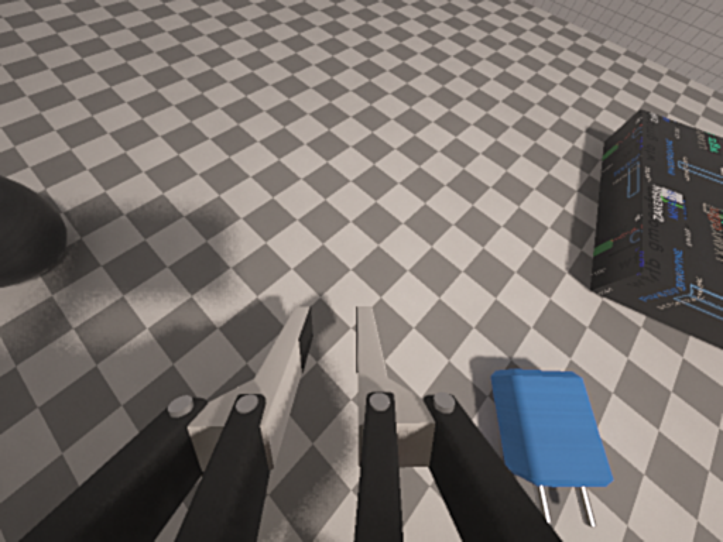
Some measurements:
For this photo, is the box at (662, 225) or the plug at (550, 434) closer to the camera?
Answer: the plug
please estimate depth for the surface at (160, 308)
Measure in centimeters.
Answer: 13.6cm
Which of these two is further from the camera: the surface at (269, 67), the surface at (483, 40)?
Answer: the surface at (483, 40)
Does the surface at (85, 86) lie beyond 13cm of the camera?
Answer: yes
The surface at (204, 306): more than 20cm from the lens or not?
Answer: no
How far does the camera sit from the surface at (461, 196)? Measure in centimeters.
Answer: 18.6cm
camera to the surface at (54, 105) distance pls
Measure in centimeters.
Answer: 19.2cm
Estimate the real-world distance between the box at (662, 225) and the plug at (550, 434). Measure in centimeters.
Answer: 14.5cm
